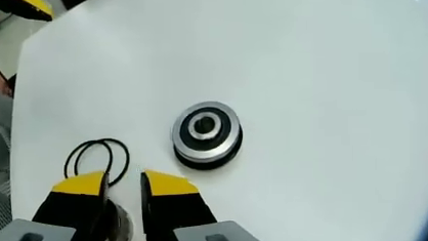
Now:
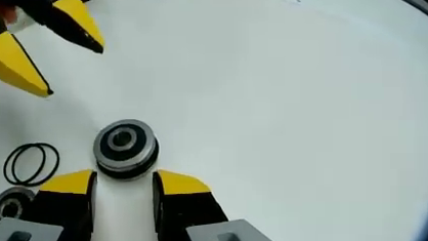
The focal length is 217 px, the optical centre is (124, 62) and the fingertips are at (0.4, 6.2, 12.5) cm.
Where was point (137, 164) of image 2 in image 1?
[221, 153]
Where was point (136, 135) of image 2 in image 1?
[220, 121]
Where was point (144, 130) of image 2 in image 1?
[228, 115]
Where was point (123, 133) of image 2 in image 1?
[205, 119]
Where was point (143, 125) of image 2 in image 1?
[226, 108]
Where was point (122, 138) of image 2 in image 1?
[205, 125]
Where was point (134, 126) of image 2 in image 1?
[216, 110]
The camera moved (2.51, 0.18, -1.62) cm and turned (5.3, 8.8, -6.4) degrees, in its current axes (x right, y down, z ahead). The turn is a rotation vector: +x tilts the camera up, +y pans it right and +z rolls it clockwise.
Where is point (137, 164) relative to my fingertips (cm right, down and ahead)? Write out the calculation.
In image 1: (221, 153)
Lens distortion: too large to triangulate
Depth ≈ 12.2 cm
Right of the camera ≈ 0.7 cm
Down from the camera ≈ 6.2 cm
Offset = (right, down, depth) - fingertips = (0.7, 6.2, 12.2) - (0.4, 6.2, 12.5) = (0.3, 0.0, -0.3) cm
Between the fingers? yes
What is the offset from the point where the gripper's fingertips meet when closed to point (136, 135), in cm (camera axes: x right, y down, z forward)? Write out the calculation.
In image 1: (220, 121)
Lens distortion: too large to triangulate
Depth ≈ 13.6 cm
Right of the camera ≈ 0.8 cm
Down from the camera ≈ 4.8 cm
Offset = (right, down, depth) - fingertips = (0.8, 4.8, 13.6) - (0.4, 6.2, 12.5) = (0.4, -1.4, 1.1) cm
Between the fingers? maybe
